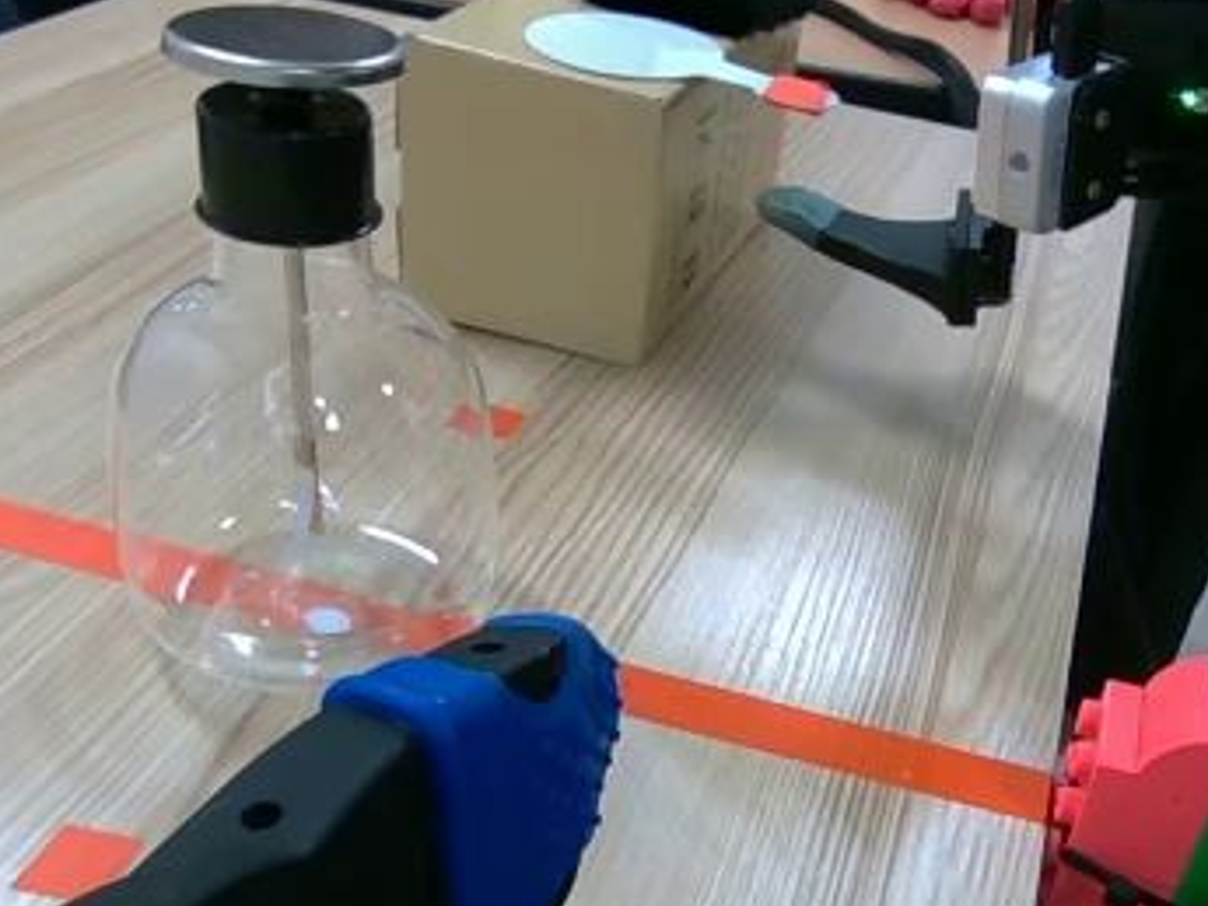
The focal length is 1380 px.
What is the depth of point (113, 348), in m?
0.479
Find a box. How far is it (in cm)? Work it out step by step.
Position in the image: (579, 204)
Endpoints: (427, 33), (694, 300)
Size in the image = √((694 - 427)² + (300 - 33)²) = 378 px
Real size ≈ 13.7 cm
Distance = focal length · real size / size in the image = 1380 · 13.7 / 378 = 50.0 cm
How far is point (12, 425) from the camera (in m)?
0.434
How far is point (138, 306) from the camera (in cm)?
50.4
